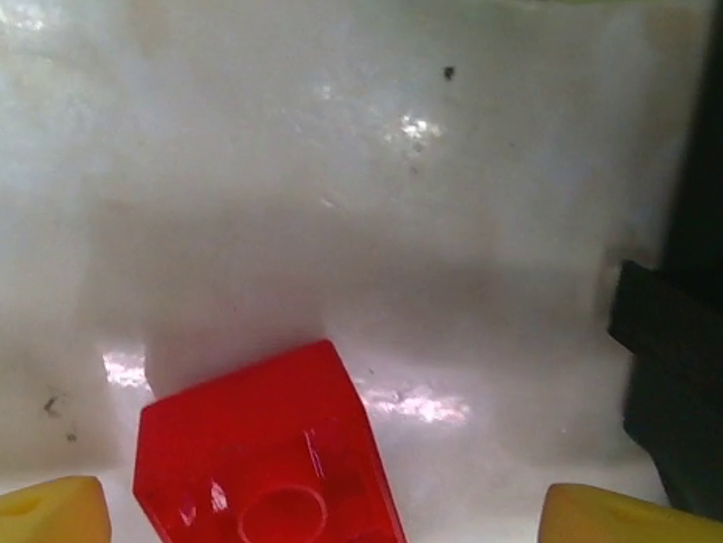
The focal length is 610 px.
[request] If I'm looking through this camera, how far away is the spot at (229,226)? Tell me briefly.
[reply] 3.5 inches, roughly.
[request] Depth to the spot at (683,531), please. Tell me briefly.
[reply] Somewhere near 3.0 inches.
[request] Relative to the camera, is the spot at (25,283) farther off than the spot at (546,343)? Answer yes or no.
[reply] no
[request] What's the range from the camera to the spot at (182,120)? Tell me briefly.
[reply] It's roughly 3.3 inches from the lens.
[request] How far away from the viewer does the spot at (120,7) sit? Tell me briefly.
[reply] I'd say 3.0 inches.
